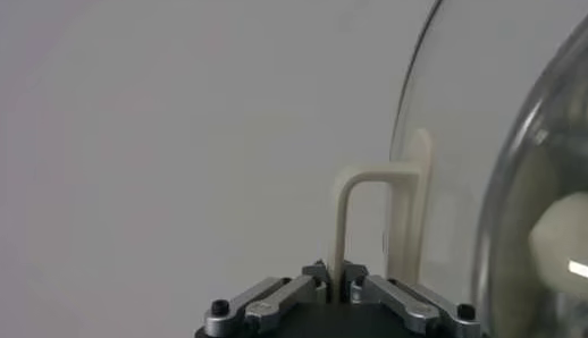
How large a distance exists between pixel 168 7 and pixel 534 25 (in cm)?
47.5

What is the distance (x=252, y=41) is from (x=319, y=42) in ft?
0.28

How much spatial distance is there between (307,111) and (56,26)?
34.2cm

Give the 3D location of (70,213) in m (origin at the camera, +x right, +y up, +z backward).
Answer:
(-0.306, -0.062, -0.530)

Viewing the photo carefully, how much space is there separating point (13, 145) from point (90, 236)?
157 millimetres

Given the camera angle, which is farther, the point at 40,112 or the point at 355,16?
the point at 40,112

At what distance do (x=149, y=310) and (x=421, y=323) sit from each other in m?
0.49

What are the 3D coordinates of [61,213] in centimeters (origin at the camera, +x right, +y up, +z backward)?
(-31.8, -6.2, -53.1)

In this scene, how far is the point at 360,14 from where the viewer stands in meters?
0.48

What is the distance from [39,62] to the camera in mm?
510

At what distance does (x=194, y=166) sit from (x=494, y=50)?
42.7 centimetres

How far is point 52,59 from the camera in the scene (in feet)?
1.67

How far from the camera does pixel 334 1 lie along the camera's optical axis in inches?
18.90

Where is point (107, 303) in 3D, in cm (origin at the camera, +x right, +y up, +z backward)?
(-26.3, -19.0, -54.0)

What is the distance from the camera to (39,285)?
0.54 metres

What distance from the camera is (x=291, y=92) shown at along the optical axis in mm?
496

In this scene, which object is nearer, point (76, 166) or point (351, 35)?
point (351, 35)

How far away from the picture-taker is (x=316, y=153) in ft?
1.65

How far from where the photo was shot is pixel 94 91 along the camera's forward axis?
51.0cm

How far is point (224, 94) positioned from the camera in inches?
19.70
